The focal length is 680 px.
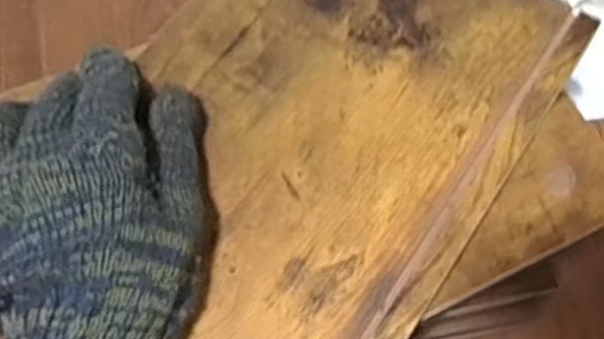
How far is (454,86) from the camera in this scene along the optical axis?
317 mm

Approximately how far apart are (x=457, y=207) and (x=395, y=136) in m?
0.04

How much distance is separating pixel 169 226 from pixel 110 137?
3.9cm

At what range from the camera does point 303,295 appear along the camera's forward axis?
11.11 inches

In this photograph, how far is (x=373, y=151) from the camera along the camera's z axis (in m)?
0.31

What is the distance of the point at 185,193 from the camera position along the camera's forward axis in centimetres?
28.1

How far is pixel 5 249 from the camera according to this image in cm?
26.0

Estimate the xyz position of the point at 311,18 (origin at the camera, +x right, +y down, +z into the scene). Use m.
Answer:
(0.006, -0.074, 0.341)

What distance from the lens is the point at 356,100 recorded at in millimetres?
318

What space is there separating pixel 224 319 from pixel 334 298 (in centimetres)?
4.5

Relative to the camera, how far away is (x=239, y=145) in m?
0.31

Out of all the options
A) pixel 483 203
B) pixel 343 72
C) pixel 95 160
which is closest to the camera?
pixel 95 160

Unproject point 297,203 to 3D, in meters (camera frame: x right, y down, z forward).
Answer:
(-0.001, 0.015, 0.300)

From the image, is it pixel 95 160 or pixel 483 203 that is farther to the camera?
pixel 483 203

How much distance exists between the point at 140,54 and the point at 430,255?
173 millimetres

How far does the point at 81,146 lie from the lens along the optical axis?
260 mm

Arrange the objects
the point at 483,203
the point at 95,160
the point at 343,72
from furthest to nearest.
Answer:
1. the point at 343,72
2. the point at 483,203
3. the point at 95,160

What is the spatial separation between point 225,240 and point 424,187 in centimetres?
8.9

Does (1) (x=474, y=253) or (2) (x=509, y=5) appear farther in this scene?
(2) (x=509, y=5)

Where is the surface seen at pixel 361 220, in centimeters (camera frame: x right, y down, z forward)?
(2.7, 2.2, 29.3)

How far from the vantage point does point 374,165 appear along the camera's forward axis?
0.30 m

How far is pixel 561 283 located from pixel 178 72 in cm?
27.4
